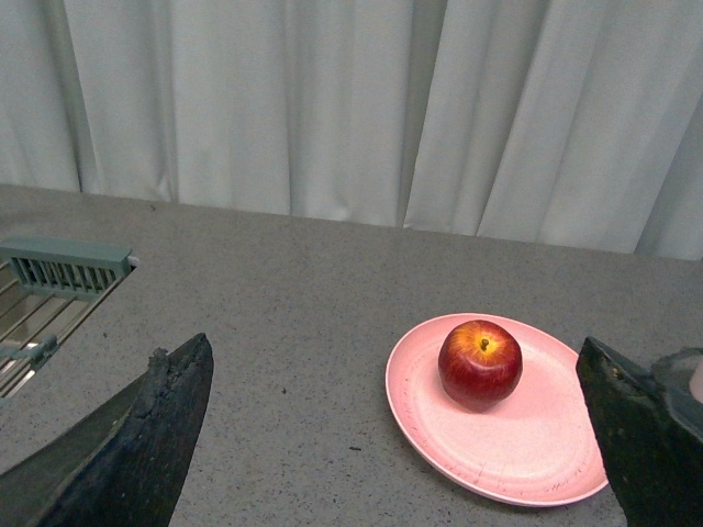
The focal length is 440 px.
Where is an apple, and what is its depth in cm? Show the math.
Pixel: (479, 361)
Opposite edges: (448, 334), (509, 394)
Size in pixels = sqrt((509 - 448)**2 + (394 - 334)**2) = 86 px
True size ~ 7.7 cm
Distance from the camera = focal length * true size / size in pixels = 440 * 7.7 / 86 = 39.4 cm
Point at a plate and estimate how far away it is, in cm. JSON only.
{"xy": [528, 452], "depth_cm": 39.9}
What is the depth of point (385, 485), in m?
0.368
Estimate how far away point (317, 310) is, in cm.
56.2
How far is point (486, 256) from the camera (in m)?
0.697
